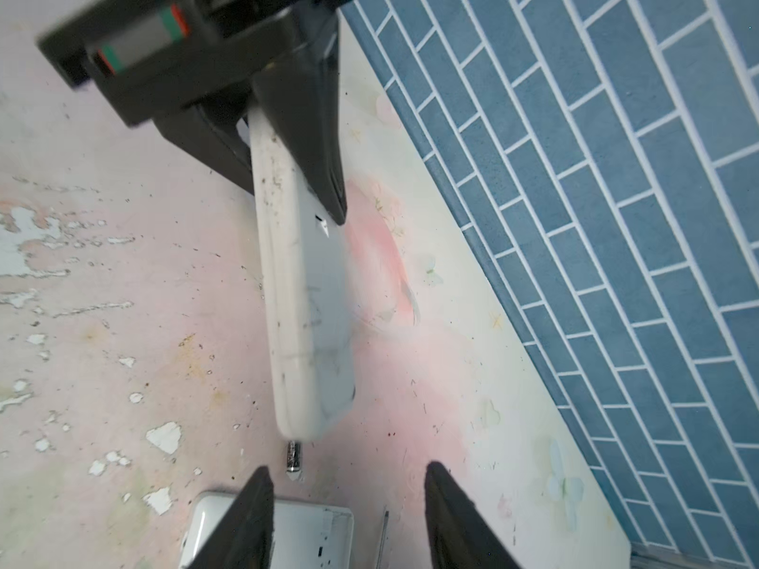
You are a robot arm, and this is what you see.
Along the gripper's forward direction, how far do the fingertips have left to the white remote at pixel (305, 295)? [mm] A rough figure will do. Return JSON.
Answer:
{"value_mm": 46}
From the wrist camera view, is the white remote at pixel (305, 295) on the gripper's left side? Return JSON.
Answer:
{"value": true}
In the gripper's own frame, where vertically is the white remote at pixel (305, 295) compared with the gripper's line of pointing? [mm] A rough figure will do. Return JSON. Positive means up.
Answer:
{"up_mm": 34}
